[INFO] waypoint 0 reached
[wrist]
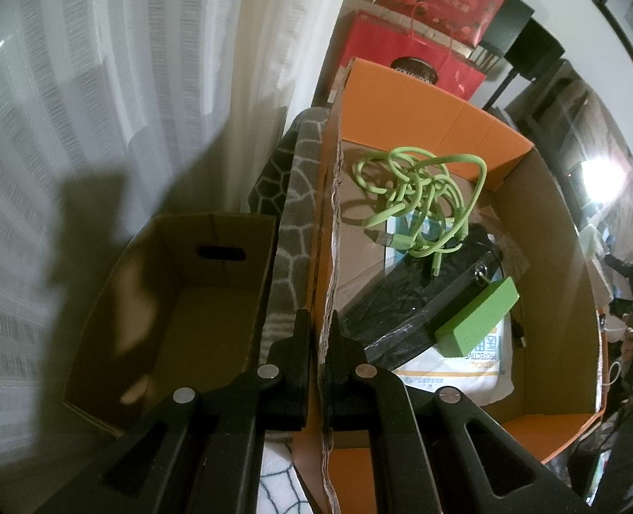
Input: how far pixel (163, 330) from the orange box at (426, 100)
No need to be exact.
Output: That's roughly 19 inches.
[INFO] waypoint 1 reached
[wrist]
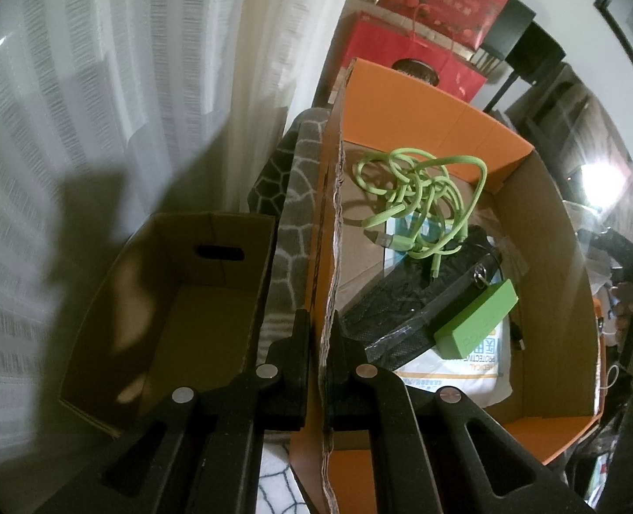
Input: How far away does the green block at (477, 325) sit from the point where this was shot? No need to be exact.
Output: Roughly 7 inches from the viewpoint.
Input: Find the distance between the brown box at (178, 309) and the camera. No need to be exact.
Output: That's 16 inches.
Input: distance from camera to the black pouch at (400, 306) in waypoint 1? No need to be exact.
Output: The camera is 7 inches from the black pouch at (400, 306) in waypoint 1.
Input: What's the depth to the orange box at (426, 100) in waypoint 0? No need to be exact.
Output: Estimated at 8 inches.
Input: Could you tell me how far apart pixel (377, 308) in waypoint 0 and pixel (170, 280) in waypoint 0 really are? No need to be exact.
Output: The distance is about 14 inches.
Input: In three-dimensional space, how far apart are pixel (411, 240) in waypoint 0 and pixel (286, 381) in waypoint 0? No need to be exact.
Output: Estimated: 7 inches.
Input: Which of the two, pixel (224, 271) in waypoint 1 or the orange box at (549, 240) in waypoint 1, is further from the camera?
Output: Pixel (224, 271) in waypoint 1 is the more distant one.
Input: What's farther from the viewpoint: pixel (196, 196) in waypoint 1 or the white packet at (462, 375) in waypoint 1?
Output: Looks like pixel (196, 196) in waypoint 1.
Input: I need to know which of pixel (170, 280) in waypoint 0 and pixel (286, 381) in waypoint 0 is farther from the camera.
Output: Pixel (170, 280) in waypoint 0.
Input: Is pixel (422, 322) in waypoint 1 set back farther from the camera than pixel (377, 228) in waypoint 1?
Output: no
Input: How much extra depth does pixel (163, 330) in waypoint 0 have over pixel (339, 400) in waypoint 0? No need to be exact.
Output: 13 inches behind.
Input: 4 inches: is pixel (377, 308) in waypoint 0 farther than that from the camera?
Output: yes
